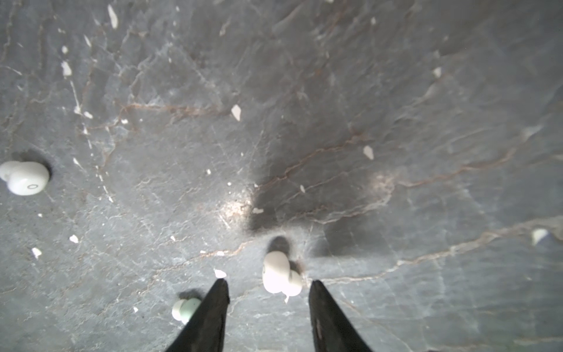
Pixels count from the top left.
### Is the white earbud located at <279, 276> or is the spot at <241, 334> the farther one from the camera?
The spot at <241, 334>.

